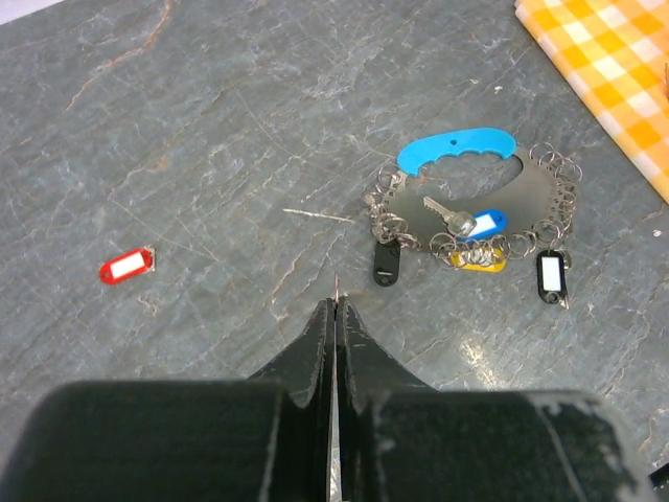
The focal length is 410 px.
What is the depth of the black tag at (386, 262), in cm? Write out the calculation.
Real size ≈ 3.8 cm
Edges: (386, 244), (386, 286)
Size in pixels = 286 − 244 = 42 px
Depth = focal length × real size / size in pixels = 410 × 3.8 / 42 = 37.1 cm
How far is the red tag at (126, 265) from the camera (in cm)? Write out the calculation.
Real size ≈ 5.1 cm
Edges: (100, 276), (154, 255)
Size in pixels = √((154 − 100)² + (276 − 255)²) = 58 px
Depth = focal length × real size / size in pixels = 410 × 5.1 / 58 = 36.1 cm
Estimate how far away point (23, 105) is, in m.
0.433
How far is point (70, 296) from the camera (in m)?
0.366
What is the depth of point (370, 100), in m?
0.419
